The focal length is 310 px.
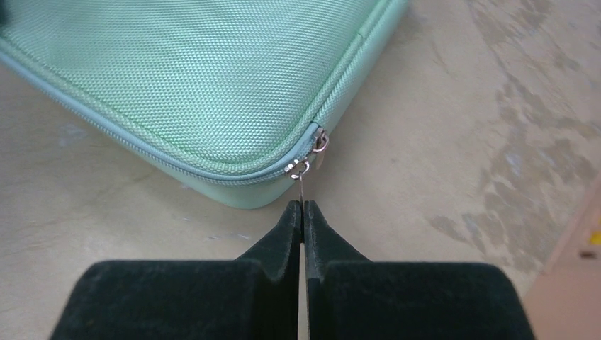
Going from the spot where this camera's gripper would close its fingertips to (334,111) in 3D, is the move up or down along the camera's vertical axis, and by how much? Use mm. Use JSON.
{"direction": "up", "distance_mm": 44}

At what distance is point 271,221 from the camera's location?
0.703ft

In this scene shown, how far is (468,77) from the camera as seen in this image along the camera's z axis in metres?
0.273

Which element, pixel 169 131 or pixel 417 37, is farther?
pixel 417 37

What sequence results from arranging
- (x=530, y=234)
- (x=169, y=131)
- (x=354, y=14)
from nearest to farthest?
(x=169, y=131), (x=354, y=14), (x=530, y=234)

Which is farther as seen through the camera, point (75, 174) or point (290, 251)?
point (75, 174)

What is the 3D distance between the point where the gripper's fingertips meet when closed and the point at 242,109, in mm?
54

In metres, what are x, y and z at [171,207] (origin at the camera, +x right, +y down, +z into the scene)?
(-0.090, 0.021, 0.205)

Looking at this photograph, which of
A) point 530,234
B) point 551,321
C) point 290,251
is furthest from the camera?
point 530,234

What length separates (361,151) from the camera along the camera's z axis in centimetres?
23.8

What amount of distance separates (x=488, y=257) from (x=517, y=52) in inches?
7.83

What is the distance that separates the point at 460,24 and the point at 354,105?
0.142 meters

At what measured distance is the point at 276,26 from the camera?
0.458ft

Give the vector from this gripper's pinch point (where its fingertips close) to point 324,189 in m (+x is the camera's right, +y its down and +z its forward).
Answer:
(0.015, -0.005, 0.076)

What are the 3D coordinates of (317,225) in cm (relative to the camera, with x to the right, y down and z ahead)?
(0.4, 1.8, 10.8)

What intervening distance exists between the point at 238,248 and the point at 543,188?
0.254 metres

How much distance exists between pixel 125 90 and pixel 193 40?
35 mm

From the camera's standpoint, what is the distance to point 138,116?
12.0 cm

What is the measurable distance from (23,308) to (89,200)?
0.070 metres

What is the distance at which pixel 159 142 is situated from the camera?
0.120m

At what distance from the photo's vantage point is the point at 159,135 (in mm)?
120

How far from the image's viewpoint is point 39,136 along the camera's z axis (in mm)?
203

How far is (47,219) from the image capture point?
192mm

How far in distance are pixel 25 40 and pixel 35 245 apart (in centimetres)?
12.6

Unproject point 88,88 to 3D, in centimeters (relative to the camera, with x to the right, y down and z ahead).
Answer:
(-8.7, -3.5, 12.1)

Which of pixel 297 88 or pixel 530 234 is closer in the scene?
pixel 297 88

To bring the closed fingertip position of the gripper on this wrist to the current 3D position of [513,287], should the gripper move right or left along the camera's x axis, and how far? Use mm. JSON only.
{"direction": "right", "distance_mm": 24}
